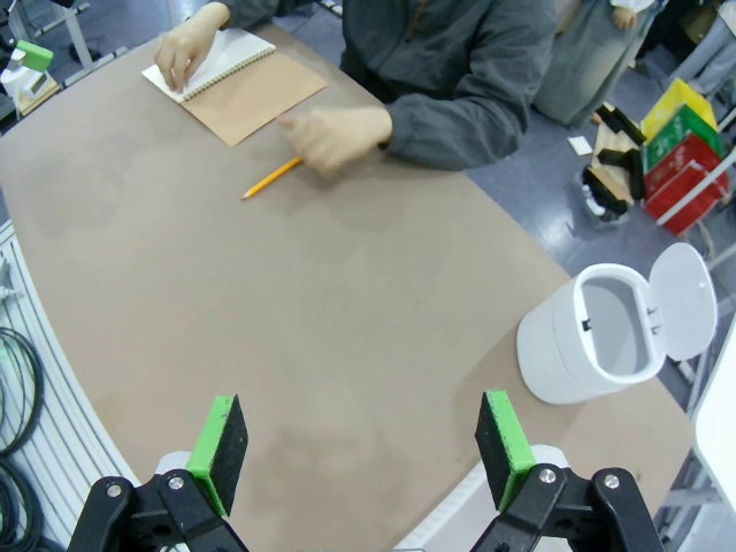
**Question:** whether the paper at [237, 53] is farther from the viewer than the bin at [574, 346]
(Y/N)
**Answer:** Y.

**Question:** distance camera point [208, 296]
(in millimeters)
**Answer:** 476 millimeters from the camera.

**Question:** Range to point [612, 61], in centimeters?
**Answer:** I'd say 146.6 centimeters.

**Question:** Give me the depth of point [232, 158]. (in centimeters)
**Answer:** 55.7 centimeters.

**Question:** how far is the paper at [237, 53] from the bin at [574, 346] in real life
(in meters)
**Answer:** Best guess: 0.701 meters.

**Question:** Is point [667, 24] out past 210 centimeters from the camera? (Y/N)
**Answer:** Y.

